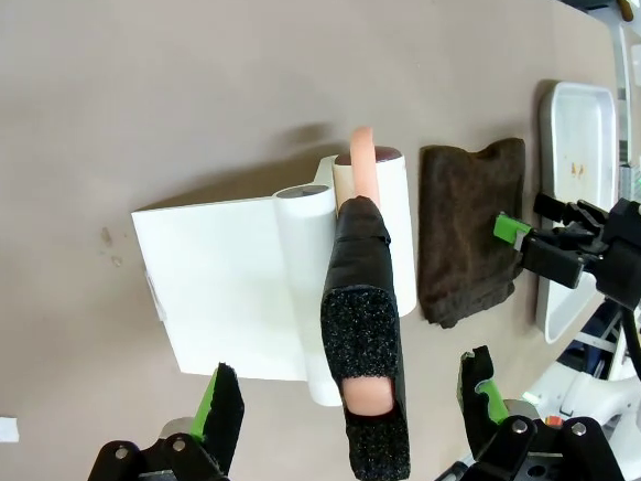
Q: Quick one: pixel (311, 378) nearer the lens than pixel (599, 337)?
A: Yep.
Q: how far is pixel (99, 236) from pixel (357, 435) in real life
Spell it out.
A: Six inches.
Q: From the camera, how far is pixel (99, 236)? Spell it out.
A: Seven inches.
